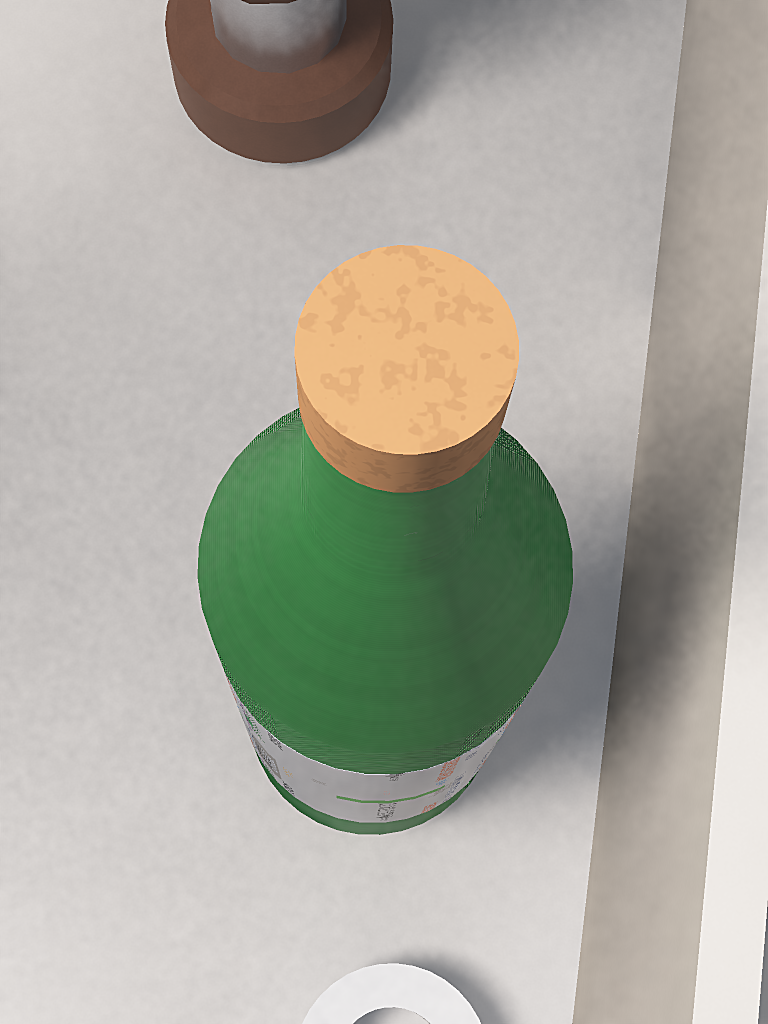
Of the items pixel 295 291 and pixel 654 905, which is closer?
pixel 654 905

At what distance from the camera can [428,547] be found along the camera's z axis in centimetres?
25.6

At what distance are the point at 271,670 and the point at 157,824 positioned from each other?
20.3 cm

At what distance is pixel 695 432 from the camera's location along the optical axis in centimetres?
41.7

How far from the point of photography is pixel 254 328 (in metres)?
0.537

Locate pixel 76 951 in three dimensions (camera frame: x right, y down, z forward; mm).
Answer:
(-92, 132, 480)

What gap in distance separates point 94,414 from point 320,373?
328mm

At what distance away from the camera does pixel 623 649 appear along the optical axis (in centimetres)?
48.8

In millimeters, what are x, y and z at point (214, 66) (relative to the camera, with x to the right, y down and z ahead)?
(-56, -146, 525)

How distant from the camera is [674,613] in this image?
0.407m

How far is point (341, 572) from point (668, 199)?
1.027 feet

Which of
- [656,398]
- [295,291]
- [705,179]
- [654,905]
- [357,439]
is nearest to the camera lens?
[357,439]

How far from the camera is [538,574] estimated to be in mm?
303

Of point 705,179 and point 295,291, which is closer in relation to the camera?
point 705,179

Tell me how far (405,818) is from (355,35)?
25.7 centimetres

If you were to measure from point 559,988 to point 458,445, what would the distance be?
0.312m

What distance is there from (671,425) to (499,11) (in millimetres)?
196

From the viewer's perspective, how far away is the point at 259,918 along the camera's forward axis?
1.587ft

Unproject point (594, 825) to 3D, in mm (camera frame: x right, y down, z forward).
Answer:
(65, 97, 494)

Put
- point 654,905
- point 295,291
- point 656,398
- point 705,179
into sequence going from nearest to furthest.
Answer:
point 654,905 < point 705,179 < point 656,398 < point 295,291

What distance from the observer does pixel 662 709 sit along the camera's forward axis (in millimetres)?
404

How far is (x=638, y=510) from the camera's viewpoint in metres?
0.502
